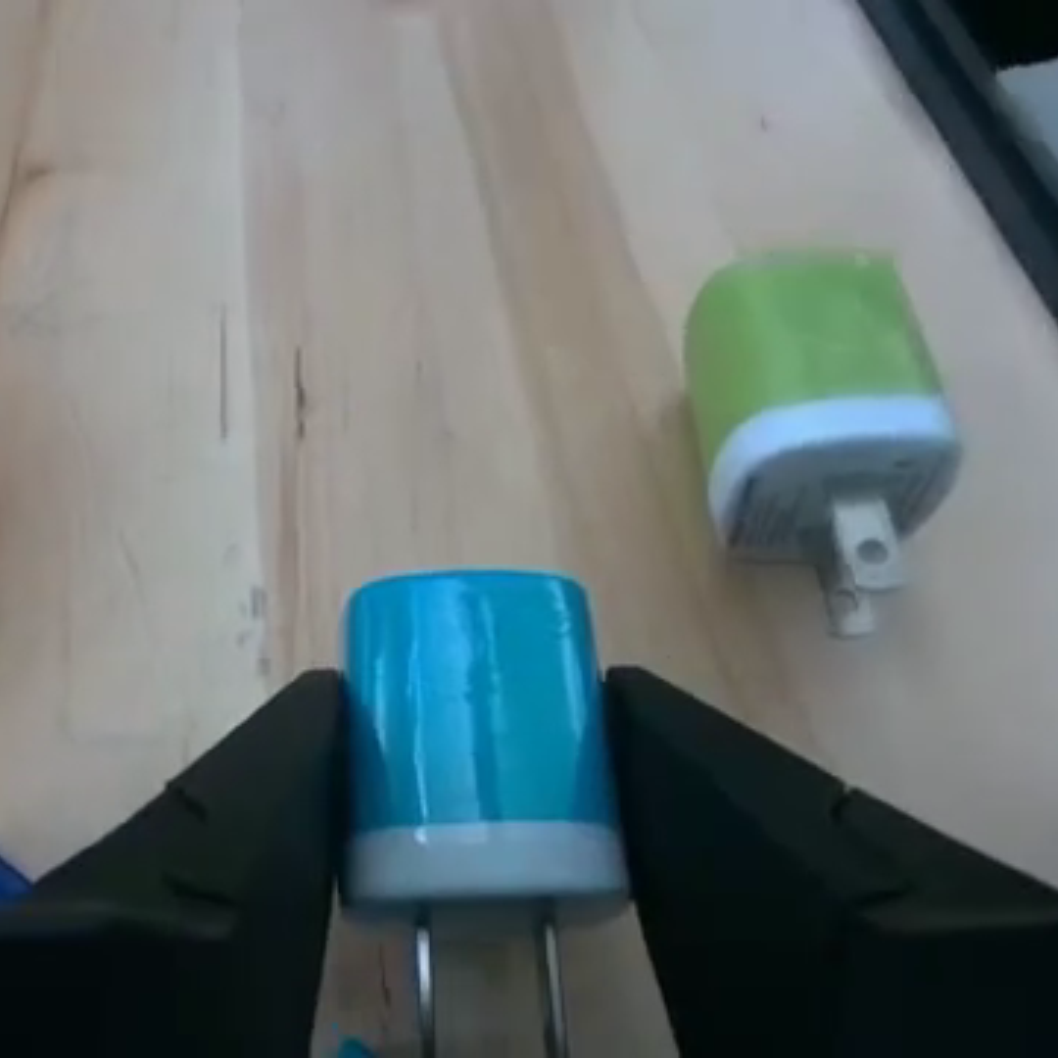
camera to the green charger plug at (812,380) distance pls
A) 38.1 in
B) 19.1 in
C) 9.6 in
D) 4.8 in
D)
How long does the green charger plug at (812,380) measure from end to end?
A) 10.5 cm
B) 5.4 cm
B)
